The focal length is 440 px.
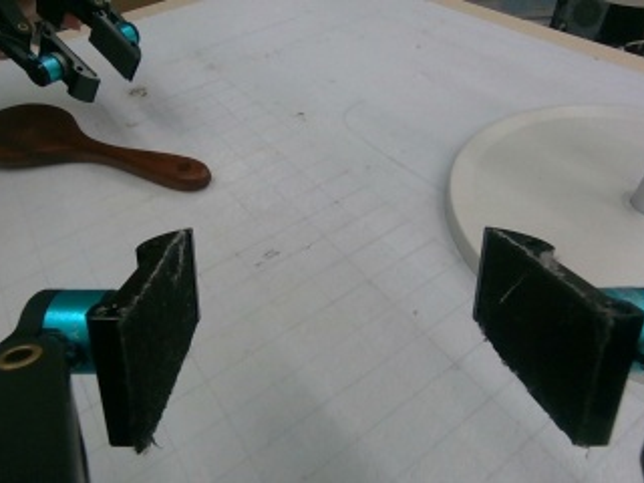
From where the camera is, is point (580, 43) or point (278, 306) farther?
point (580, 43)

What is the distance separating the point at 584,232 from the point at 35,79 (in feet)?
1.03

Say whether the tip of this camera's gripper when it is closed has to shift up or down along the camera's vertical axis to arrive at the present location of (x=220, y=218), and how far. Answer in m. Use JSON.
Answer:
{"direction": "up", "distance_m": 0.023}

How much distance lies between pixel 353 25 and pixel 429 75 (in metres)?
0.13

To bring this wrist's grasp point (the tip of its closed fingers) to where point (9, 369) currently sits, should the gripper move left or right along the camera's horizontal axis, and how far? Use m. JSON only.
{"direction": "left", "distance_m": 0.044}

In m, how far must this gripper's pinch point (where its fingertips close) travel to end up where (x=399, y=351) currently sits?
0.10

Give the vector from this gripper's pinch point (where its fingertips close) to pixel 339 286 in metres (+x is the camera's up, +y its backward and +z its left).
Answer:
(-0.015, -0.115, -0.007)

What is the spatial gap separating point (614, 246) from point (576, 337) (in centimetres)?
18.1

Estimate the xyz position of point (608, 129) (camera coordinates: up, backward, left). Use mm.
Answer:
(72, -291, -183)

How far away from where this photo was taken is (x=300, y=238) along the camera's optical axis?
25.2 centimetres

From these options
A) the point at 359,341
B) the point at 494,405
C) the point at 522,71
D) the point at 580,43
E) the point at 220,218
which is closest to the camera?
the point at 494,405

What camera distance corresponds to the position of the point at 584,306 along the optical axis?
73mm

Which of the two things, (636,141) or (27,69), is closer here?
(27,69)

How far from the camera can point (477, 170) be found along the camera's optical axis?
27.0 centimetres

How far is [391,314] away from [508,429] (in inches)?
2.65

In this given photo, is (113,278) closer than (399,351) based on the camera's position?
No

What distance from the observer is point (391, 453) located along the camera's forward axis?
17.2cm

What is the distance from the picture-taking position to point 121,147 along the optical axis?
0.30 m

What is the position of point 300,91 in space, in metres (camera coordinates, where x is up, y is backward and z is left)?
(0.127, -0.369, 0.018)

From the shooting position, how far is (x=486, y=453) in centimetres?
17.2

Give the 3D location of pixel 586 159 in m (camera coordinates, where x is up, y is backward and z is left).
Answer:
(0.049, -0.272, -0.158)

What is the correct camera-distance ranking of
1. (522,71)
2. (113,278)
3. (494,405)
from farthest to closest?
(522,71) > (113,278) > (494,405)

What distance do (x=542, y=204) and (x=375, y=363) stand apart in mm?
132

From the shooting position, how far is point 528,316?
0.291 ft

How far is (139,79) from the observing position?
1.314 ft

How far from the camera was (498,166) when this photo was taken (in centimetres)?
27.2
